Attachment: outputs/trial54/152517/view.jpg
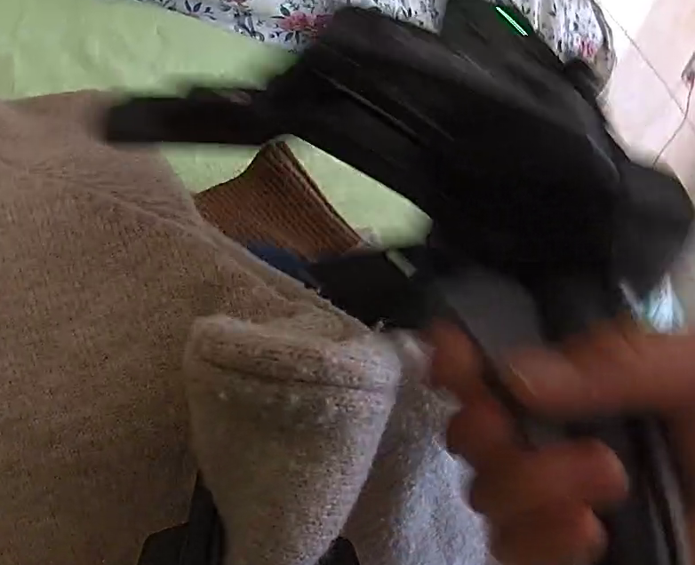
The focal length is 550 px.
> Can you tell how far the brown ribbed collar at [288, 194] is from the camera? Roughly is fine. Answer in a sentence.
The depth of the brown ribbed collar at [288, 194] is 33 cm.
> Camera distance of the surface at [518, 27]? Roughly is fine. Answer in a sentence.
Relative to the camera, the surface at [518, 27] sits at a depth of 18 cm.
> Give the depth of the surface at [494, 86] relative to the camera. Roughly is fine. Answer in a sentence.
The camera is separated from the surface at [494, 86] by 12 cm.
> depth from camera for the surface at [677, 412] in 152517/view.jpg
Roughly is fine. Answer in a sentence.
Looking through the camera, the surface at [677, 412] in 152517/view.jpg is about 12 cm away.
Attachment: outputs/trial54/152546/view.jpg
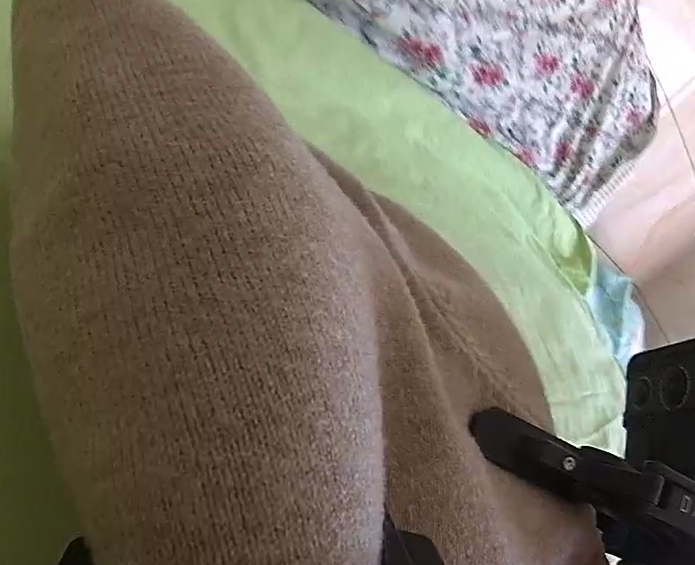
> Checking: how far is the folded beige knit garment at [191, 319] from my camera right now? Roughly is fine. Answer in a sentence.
Measured from the camera, the folded beige knit garment at [191, 319] is 8 cm away.
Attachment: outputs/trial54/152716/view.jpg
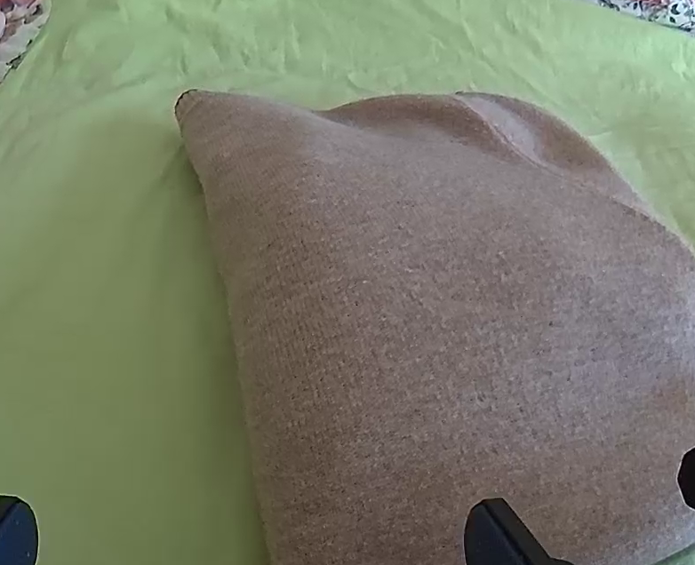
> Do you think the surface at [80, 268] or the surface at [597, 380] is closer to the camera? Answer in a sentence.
Between the surface at [80, 268] and the surface at [597, 380], the one more in the foreground is the surface at [597, 380].
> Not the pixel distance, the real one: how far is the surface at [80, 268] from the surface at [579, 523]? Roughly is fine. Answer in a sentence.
The segment joining the surface at [80, 268] and the surface at [579, 523] has a length of 24 cm.
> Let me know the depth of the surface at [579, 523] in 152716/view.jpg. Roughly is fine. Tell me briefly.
The surface at [579, 523] in 152716/view.jpg sits 15 cm from the camera.
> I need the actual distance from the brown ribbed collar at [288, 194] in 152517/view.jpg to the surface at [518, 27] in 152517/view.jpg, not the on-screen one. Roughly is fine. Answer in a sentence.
The direct distance between the brown ribbed collar at [288, 194] in 152517/view.jpg and the surface at [518, 27] in 152517/view.jpg works out to 19 cm.
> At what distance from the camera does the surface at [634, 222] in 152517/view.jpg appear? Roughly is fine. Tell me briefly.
The depth of the surface at [634, 222] in 152517/view.jpg is 13 cm.
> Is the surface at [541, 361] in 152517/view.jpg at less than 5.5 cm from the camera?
no
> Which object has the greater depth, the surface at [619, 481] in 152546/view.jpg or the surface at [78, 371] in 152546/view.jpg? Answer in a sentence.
Of the surface at [619, 481] in 152546/view.jpg and the surface at [78, 371] in 152546/view.jpg, the more remote from the camera is the surface at [619, 481] in 152546/view.jpg.
